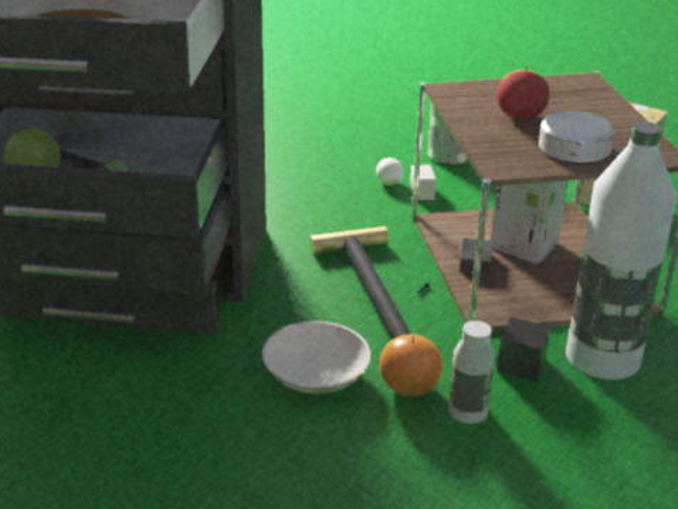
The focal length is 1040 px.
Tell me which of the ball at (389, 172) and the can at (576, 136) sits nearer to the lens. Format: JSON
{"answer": "can"}
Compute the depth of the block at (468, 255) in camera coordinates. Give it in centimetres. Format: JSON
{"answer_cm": 145}
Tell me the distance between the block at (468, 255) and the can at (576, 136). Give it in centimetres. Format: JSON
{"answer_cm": 26}
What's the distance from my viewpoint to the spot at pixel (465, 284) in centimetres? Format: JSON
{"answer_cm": 143}
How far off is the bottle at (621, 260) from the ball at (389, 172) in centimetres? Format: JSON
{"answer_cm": 54}
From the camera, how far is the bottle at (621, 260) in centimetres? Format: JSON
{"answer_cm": 119}
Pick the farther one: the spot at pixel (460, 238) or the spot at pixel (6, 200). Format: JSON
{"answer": "spot at pixel (460, 238)"}
